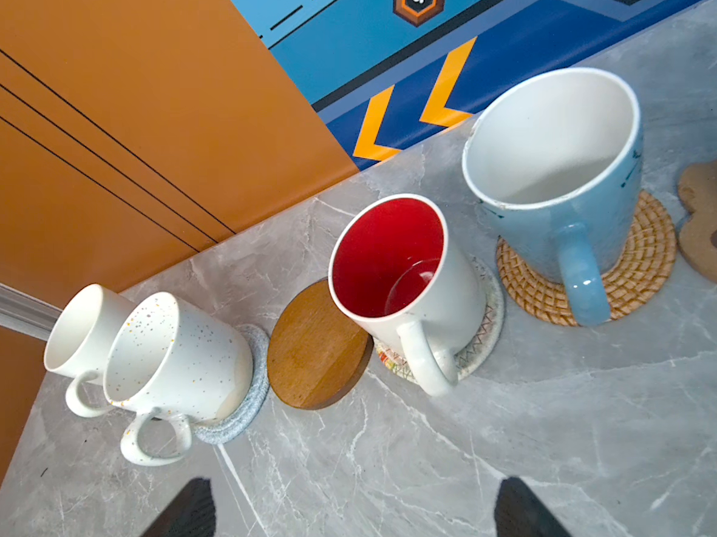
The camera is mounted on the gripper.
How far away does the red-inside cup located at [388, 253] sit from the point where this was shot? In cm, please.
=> Depth: 30.3 centimetres.
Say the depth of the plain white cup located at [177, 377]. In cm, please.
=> It's 31.3 centimetres away.
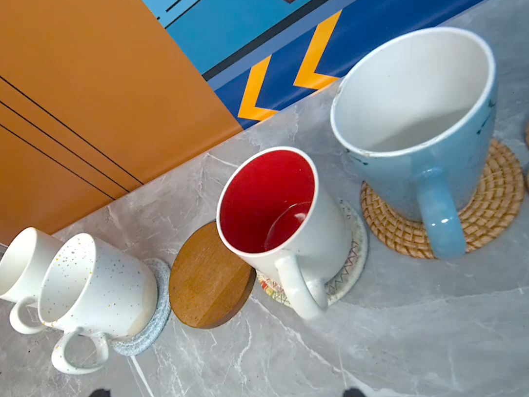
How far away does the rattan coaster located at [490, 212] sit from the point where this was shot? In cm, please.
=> Depth: 22.7 centimetres.
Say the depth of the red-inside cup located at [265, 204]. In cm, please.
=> It's 29.0 centimetres away.
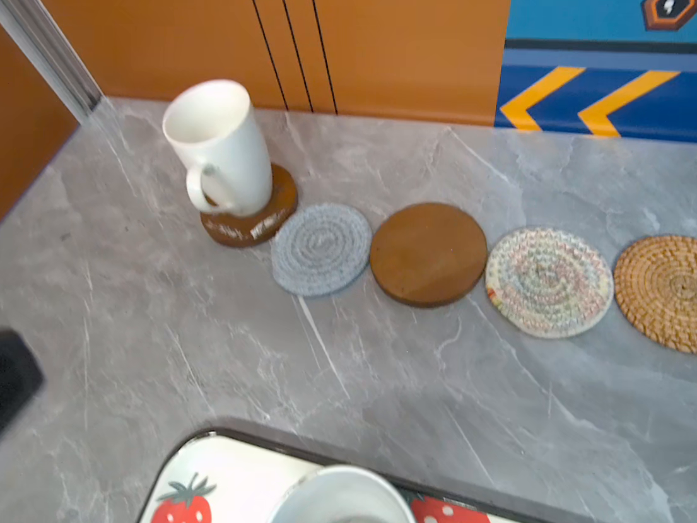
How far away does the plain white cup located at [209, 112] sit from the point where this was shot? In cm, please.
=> Depth: 41.4 centimetres.
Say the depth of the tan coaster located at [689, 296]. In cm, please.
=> It's 34.8 centimetres away.
